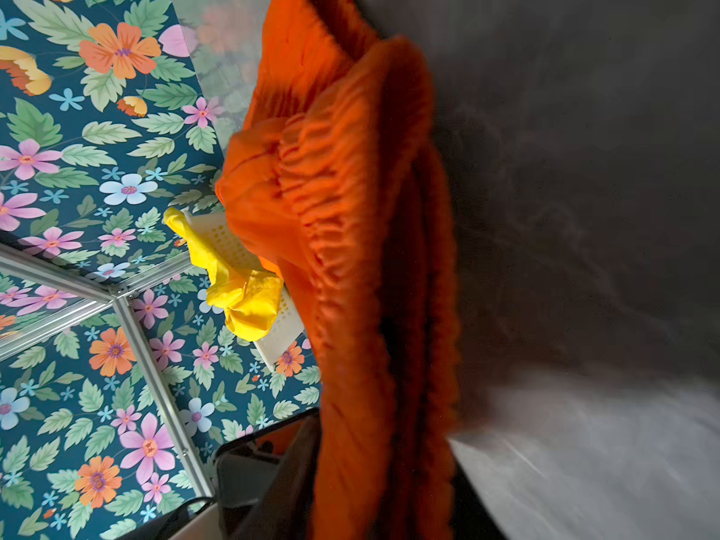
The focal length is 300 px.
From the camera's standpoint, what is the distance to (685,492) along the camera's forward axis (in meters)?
0.070

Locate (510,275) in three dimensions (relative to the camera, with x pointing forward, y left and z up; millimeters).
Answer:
(85, -43, -1)

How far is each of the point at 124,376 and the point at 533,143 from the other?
3.438ft

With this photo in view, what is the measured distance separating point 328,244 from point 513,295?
0.185ft

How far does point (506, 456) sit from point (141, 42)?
544 millimetres

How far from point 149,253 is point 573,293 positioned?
93.7 cm

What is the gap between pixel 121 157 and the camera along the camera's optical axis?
509 millimetres

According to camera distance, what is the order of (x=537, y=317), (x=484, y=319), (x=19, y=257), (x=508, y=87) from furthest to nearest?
1. (x=19, y=257)
2. (x=484, y=319)
3. (x=537, y=317)
4. (x=508, y=87)

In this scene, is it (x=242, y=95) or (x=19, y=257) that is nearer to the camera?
(x=242, y=95)

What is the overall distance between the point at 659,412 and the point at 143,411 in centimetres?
103.1

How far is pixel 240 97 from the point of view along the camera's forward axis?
0.843ft

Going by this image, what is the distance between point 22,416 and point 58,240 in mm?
483

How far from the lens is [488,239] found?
3.37 inches

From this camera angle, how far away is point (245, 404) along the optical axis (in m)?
0.870

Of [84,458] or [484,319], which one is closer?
[484,319]

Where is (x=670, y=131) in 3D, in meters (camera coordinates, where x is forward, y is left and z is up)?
(0.043, -0.047, 0.020)

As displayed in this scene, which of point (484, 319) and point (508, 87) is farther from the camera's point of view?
point (484, 319)

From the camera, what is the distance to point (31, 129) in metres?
0.405

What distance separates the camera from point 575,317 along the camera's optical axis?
73 millimetres

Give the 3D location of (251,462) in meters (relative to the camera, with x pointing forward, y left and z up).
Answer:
(0.143, 0.049, -0.083)

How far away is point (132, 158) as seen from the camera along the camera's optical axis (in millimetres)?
522

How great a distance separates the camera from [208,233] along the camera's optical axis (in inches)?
22.49

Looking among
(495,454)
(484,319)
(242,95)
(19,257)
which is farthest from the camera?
(19,257)
